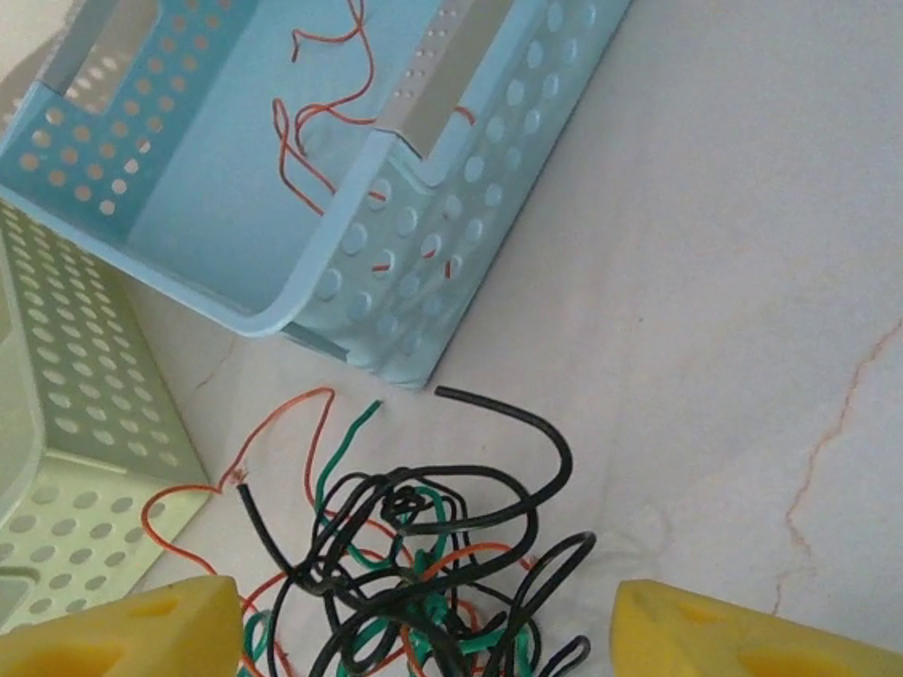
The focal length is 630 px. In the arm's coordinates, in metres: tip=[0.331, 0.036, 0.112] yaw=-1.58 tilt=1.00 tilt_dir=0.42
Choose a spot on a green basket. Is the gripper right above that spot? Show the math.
Green basket: at (45, 428)
Spot straight below the gripper: (622, 630)
Gap right in the picture ≈ -0.170 m
Gap up in the picture ≈ 0.064 m
Picture right, in the arm's axes = (cos(yaw), sin(yaw)) = (cos(-1.58), sin(-1.58)) = (-0.009, -1.000)
Picture up, in the arm's axes = (-sin(yaw), cos(yaw)) = (1.000, -0.009)
Move = gap right × picture right + gap up × picture up = -0.170 × (-0.009, -1.000) + 0.064 × (1.000, -0.009) = (0.066, 0.169) m
Target = tip + move = (0.331, 0.036) + (0.066, 0.169) = (0.397, 0.205) m
Distance to move = √(0.066² + 0.169²) = 0.181 m
Lined up (within 0.02 m)? 0.181 ≥ 0.02, so no
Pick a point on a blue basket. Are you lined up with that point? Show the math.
Blue basket: at (162, 183)
Spot straight below the gripper: (622, 630)
Gap right in the picture ≈ -0.249 m
Gap up in the picture ≈ 0.261 m
Picture right, in the arm's axes = (cos(yaw), sin(yaw)) = (cos(-1.58), sin(-1.58)) = (-0.009, -1.000)
Picture up, in the arm's axes = (-sin(yaw), cos(yaw)) = (1.000, -0.009)
Move = gap right × picture right + gap up × picture up = -0.249 × (-0.009, -1.000) + 0.261 × (1.000, -0.009) = (0.263, 0.247) m
Target = tip + move = (0.331, 0.036) + (0.263, 0.247) = (0.594, 0.283) m
Distance to move = √(0.263² + 0.247²) = 0.361 m
Lined up (within 0.02 m)? 0.361 ≥ 0.02, so no
